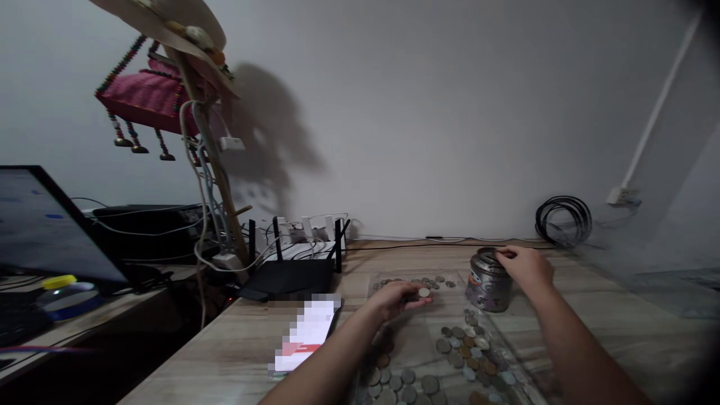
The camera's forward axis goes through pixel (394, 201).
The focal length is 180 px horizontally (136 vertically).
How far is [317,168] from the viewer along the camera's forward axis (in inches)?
27.61

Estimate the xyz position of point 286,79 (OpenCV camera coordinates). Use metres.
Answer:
(-1.067, -1.596, 1.754)

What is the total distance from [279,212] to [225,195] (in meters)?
0.211

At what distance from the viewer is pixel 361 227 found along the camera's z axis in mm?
785

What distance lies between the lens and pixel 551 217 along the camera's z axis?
0.784 m

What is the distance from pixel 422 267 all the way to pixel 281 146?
0.738 m

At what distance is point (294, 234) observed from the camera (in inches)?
25.64

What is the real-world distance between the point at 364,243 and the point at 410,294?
0.416m

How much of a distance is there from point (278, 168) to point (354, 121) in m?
1.546

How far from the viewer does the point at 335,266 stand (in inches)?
20.22

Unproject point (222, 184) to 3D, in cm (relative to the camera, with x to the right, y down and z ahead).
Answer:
(-52.3, -6.8, 53.9)

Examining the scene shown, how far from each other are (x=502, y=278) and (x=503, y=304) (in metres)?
0.094

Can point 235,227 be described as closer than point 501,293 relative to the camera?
No

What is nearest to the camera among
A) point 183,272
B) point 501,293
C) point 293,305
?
point 501,293

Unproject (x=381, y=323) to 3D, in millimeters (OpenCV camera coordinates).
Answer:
(-23, 278, 306)

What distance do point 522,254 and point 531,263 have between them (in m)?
0.022

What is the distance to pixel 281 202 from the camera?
719mm

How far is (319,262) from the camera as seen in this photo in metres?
0.569

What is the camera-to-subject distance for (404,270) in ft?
1.824

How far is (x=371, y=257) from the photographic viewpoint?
0.649m

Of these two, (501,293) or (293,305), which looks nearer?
(501,293)

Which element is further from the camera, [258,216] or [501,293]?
[258,216]

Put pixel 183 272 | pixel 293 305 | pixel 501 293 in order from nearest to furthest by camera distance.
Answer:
1. pixel 501 293
2. pixel 293 305
3. pixel 183 272
